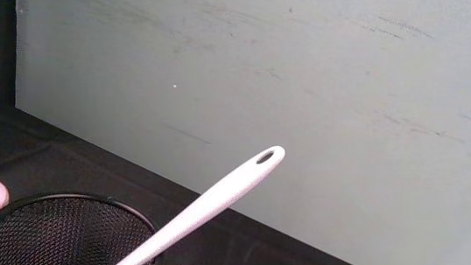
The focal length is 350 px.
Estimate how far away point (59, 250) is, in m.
0.218
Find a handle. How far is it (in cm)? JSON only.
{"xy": [247, 176], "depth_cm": 17.8}
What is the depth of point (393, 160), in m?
0.651
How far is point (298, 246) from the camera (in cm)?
41.2
